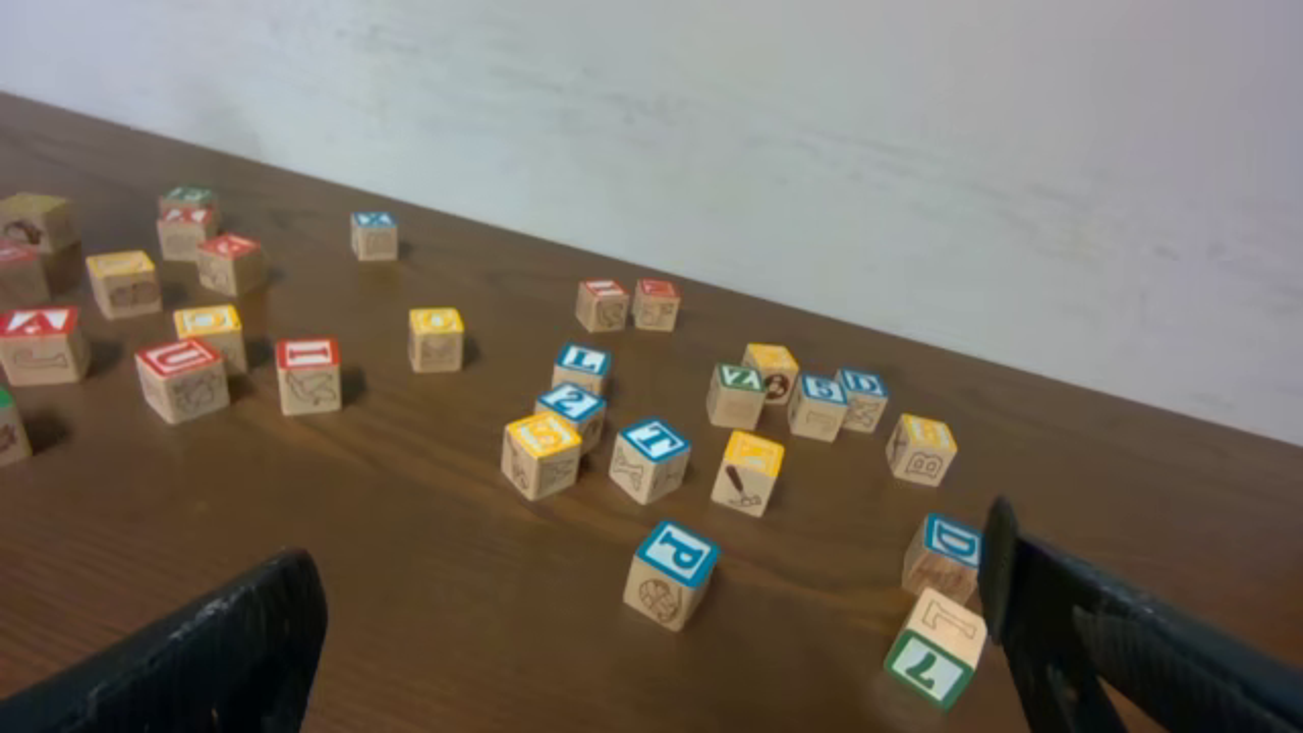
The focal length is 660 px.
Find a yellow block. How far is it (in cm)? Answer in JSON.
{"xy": [754, 450], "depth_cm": 36.4}
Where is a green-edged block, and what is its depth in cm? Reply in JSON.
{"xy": [925, 668], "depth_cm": 28.4}
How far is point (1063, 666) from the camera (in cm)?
8.0
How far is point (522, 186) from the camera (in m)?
0.624
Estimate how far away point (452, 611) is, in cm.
28.0
